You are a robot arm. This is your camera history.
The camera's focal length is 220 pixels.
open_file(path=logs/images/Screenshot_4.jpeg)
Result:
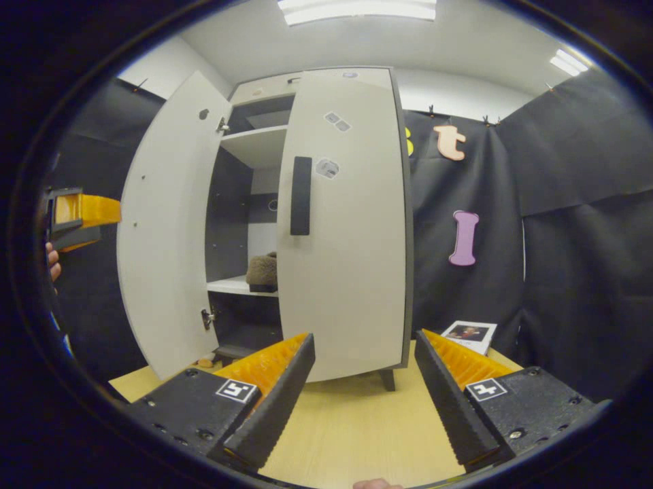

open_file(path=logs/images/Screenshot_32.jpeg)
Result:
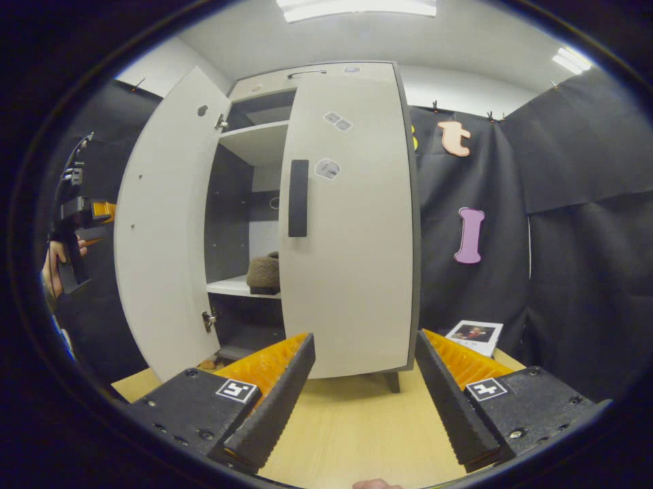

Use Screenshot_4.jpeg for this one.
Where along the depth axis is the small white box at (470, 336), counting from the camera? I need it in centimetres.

49.6

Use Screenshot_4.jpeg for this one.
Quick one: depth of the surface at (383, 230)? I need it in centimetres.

40.3

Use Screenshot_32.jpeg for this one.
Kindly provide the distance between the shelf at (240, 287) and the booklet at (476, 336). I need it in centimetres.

68.0

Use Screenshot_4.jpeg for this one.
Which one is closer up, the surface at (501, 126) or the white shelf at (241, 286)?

white shelf at (241, 286)

